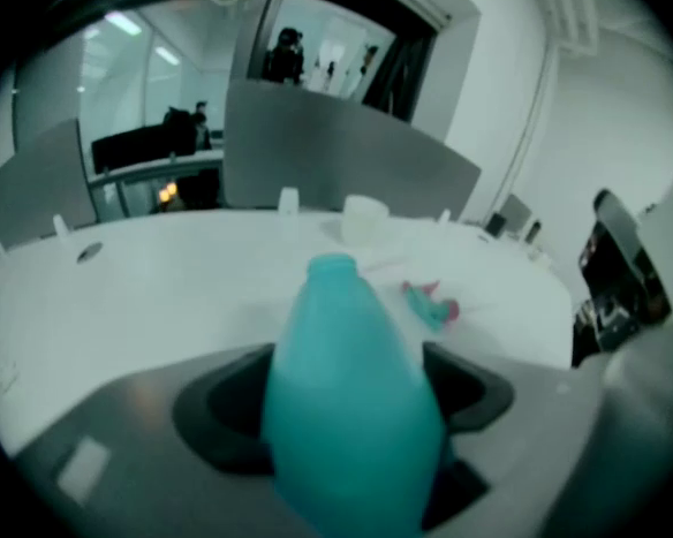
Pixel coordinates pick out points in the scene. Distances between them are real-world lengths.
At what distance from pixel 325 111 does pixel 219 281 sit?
1.128 feet

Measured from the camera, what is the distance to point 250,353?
0.281 feet

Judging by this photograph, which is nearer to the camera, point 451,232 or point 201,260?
point 201,260

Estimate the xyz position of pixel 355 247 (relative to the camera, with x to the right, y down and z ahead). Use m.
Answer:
(0.036, -0.041, 0.321)

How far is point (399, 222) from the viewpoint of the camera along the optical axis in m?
0.470

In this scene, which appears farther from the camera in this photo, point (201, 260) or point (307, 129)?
point (307, 129)

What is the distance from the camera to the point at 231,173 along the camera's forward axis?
28.2 centimetres

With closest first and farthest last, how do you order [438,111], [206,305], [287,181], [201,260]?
[206,305], [201,260], [287,181], [438,111]

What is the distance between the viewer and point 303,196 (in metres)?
0.364

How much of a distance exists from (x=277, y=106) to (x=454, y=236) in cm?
59.6

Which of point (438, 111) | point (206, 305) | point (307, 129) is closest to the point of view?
point (206, 305)

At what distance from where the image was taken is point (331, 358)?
73mm

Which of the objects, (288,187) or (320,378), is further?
(288,187)

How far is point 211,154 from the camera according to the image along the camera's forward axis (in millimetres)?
973

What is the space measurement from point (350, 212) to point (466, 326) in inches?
10.21

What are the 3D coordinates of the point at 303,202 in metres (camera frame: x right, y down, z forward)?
(-0.075, -0.150, 0.373)

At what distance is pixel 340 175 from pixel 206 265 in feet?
1.030

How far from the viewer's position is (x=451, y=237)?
0.479 metres

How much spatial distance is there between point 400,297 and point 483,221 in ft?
4.882

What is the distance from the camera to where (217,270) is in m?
0.222

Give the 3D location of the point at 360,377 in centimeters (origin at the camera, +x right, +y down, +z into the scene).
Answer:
(0.9, 4.5, 6.5)

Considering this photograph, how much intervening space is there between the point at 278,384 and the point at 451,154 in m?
0.632

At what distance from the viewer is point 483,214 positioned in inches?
43.57
